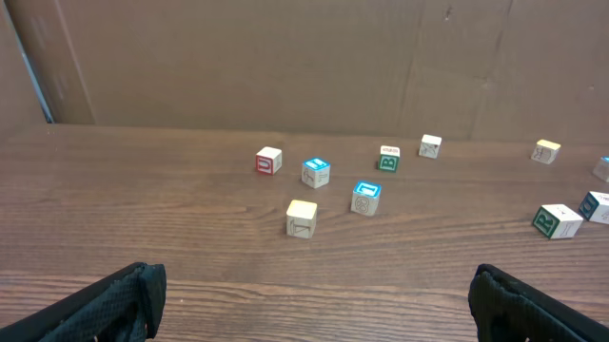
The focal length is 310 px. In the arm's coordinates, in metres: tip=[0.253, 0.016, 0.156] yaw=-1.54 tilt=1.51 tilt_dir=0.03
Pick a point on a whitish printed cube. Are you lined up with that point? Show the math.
Whitish printed cube: at (557, 221)
Spot straight below the gripper: below the image
Gap right in the image ≈ 0.301 m
Gap up in the image ≈ 0.217 m
Image right, in the arm's axes = (cos(yaw), sin(yaw)) = (cos(-1.54), sin(-1.54)) = (0.031, -1.000)
Image up, in the arm's axes = (-sin(yaw), cos(yaw)) = (1.000, 0.031)
Move = gap right × image right + gap up × image up = 0.301 × (0.031, -1.000) + 0.217 × (1.000, 0.031) = (0.226, -0.294) m
New position = tip + move = (0.253, 0.016) + (0.226, -0.294) = (0.479, -0.278) m
Distance to move = √(0.226² + (-0.294)²) = 0.371 m
Lined up (within 0.02 m)? 0.371 ≥ 0.02, so no
